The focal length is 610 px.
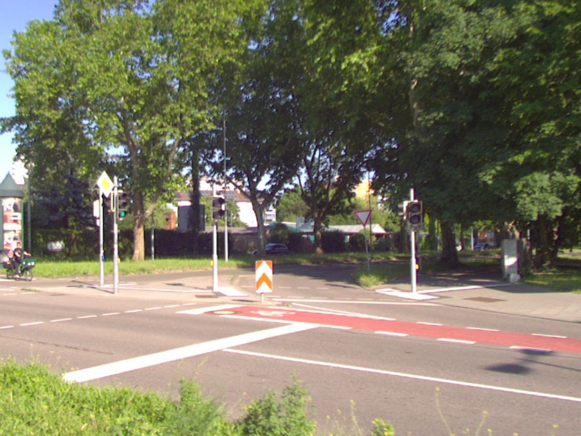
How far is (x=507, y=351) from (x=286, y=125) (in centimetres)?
3701

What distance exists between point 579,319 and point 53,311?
38.7 feet

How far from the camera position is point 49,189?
4386cm

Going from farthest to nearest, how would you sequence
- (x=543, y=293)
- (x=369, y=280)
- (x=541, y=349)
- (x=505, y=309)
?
(x=369, y=280) > (x=543, y=293) > (x=505, y=309) > (x=541, y=349)

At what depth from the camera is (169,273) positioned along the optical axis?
33.8 meters

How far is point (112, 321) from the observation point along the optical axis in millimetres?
11717

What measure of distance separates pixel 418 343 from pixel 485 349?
3.02 ft

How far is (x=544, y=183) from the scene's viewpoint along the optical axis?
20.5 m

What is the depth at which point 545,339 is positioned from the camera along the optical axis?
35.5 ft

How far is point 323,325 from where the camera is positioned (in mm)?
11455

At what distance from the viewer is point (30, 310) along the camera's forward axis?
44.5ft

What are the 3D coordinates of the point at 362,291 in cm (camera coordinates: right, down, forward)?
(260, 271, 2367)

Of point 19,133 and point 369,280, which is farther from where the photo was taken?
point 19,133

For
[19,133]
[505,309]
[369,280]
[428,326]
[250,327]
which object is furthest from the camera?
[19,133]

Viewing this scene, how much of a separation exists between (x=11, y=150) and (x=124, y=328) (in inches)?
1226

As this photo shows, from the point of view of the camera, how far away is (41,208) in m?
52.6

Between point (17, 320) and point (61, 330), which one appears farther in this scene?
point (17, 320)

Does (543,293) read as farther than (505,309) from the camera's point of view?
Yes

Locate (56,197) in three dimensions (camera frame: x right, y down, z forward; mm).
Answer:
(-21516, -1877, 53426)

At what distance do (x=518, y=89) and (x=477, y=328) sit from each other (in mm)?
12685

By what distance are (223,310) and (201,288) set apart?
8.55 metres

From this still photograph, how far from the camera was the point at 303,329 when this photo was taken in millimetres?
10845

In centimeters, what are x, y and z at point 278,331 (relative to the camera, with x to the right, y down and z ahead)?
(-24, 190, 1060)
